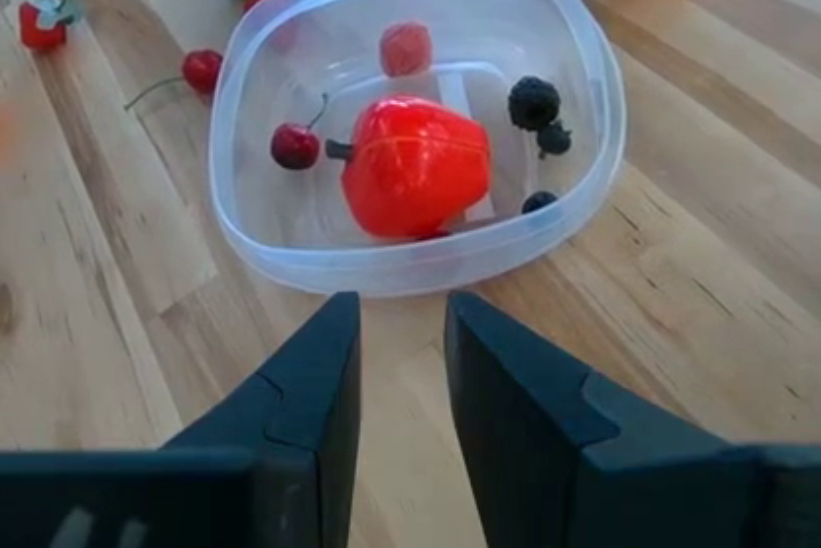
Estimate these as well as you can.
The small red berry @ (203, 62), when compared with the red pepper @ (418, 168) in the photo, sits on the left.
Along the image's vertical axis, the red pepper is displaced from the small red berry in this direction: down.
